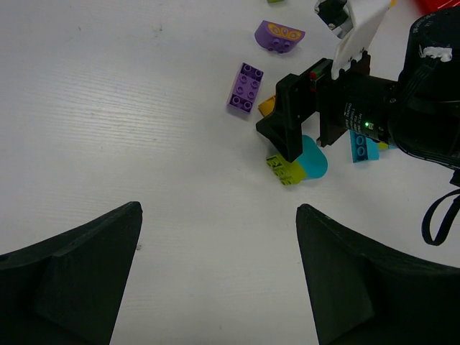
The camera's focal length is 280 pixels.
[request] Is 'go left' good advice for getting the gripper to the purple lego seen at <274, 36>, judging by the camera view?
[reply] No
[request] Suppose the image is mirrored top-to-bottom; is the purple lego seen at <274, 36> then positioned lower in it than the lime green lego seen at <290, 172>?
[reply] Yes
